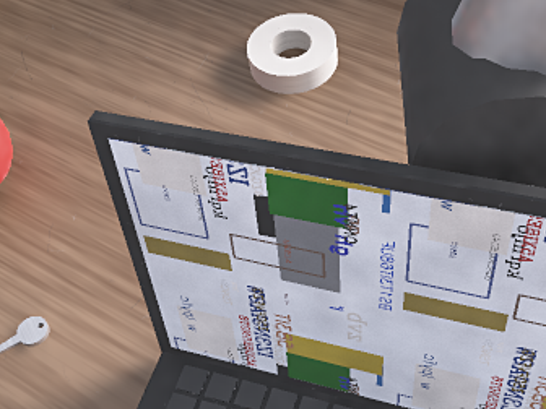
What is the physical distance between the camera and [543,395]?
39.6 cm

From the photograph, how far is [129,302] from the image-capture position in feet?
1.761

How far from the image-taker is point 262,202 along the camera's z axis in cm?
36.7

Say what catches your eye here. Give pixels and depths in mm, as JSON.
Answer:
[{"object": "key", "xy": [23, 335], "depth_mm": 527}, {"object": "laptop", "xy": [405, 406], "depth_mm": 446}]

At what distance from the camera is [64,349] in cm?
52.1
